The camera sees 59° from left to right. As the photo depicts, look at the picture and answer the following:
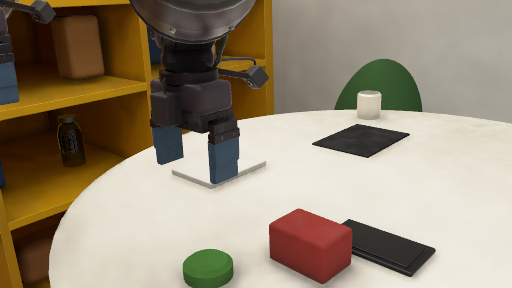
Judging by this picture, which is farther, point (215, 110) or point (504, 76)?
point (504, 76)

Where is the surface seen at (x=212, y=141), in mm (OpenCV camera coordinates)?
(-49, -3, 512)

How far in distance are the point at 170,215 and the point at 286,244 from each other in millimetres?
265

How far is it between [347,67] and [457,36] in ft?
2.335

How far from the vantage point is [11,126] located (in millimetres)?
2326

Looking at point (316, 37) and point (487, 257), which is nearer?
point (487, 257)

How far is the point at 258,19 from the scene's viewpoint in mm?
2184

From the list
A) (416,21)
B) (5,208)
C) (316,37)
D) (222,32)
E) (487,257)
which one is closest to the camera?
(222,32)

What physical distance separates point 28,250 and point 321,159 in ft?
4.369

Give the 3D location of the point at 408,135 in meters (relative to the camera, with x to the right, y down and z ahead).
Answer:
(0.399, -0.022, 1.193)

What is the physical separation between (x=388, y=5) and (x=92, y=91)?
1830 mm

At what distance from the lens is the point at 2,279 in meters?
1.585

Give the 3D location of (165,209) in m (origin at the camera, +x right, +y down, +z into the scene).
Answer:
(-0.166, 0.120, 0.836)

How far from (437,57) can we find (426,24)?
19.4 centimetres

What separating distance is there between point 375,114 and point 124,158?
45.16 inches

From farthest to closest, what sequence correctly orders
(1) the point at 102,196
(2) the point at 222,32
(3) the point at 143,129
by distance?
1. (3) the point at 143,129
2. (1) the point at 102,196
3. (2) the point at 222,32

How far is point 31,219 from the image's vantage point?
1516 millimetres

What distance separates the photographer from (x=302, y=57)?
3190mm

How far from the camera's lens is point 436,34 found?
2.530 metres

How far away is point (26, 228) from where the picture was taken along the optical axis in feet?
7.483

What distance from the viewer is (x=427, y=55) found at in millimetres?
2594

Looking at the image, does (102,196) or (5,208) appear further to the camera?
(5,208)

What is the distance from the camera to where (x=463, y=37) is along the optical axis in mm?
2438
